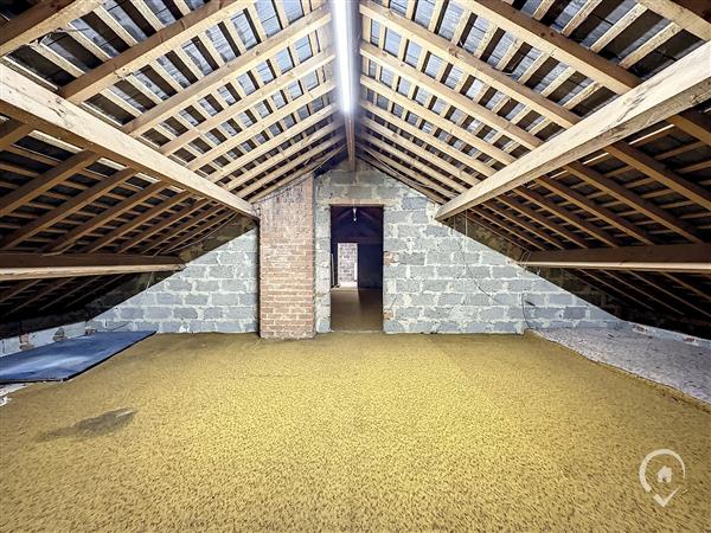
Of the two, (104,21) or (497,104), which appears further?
(497,104)

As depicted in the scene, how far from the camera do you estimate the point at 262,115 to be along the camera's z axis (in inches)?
111

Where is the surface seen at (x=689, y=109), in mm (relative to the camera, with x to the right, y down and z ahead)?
(1661, -782, 1594)

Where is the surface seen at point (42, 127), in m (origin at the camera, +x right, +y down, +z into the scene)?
(-1.48, -0.66, 1.51)

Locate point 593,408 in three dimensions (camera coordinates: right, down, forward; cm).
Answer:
(189, 113, 255)

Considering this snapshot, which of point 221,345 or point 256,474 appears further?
point 221,345

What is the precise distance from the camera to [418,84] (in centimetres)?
240

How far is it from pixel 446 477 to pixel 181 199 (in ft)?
10.5

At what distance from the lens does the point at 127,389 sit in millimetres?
2910

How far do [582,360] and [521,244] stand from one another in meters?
1.77

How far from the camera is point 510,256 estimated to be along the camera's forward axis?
16.1 ft

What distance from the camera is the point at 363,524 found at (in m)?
1.44

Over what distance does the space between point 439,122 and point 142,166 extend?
7.59 feet

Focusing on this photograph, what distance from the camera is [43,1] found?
1236 millimetres

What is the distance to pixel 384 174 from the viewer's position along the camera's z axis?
4.90 metres

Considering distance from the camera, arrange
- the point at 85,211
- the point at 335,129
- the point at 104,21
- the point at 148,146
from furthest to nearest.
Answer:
the point at 335,129
the point at 85,211
the point at 148,146
the point at 104,21

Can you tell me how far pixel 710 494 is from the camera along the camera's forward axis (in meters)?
1.62

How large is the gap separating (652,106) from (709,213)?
57.6 inches

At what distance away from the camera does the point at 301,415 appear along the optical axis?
7.93 ft

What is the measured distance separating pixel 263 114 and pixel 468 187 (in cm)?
232

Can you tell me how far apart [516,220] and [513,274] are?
1.25 m

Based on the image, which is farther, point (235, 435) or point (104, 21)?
point (235, 435)

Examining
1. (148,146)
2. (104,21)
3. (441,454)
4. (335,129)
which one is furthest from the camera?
(335,129)
